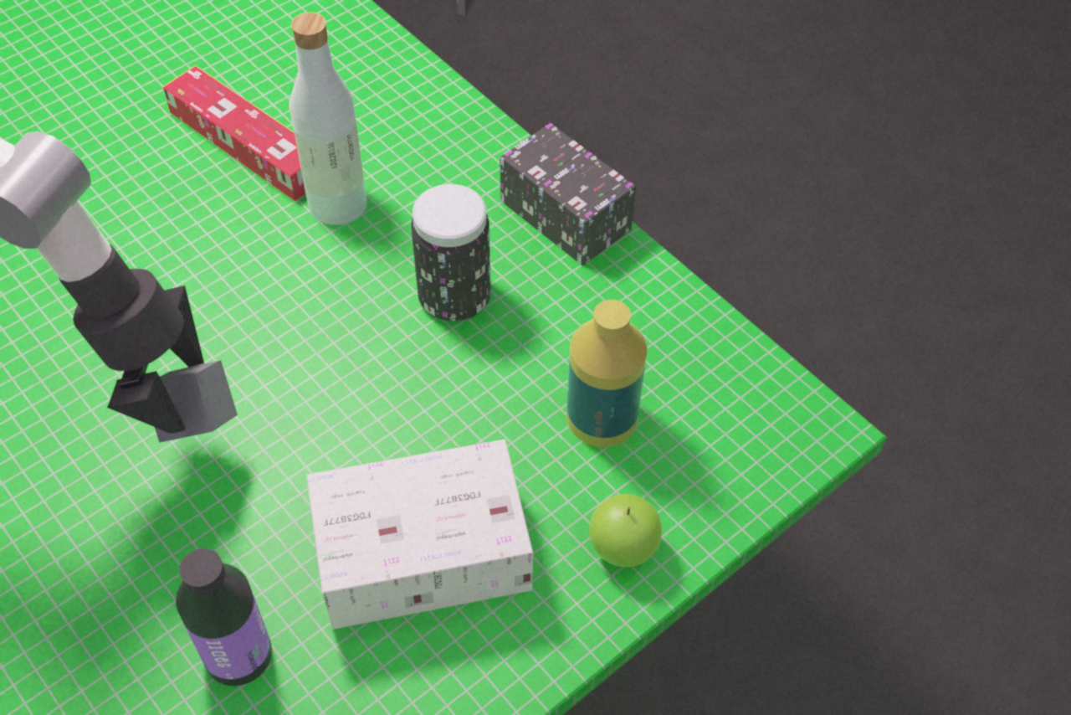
the box at (238,129) depth from viewpoint	1327mm
the spot at pixel (913,242) vs the bottle at (325,128) farther	the spot at pixel (913,242)
range to the jar at (452,252)	1145mm
